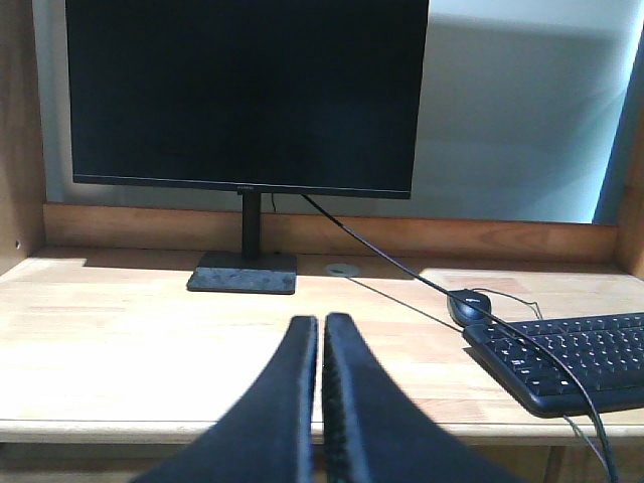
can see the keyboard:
true
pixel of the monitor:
column 247, row 96
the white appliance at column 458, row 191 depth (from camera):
no white appliance in this image
